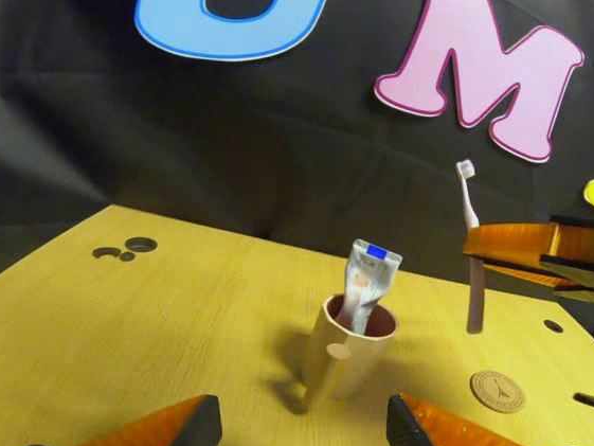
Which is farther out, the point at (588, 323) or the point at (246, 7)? The point at (588, 323)
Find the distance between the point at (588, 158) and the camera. 464 millimetres
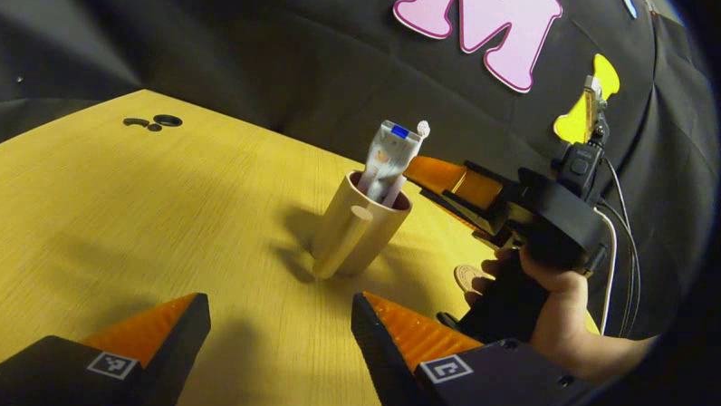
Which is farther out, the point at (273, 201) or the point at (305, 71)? The point at (305, 71)
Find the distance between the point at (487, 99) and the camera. 525 millimetres
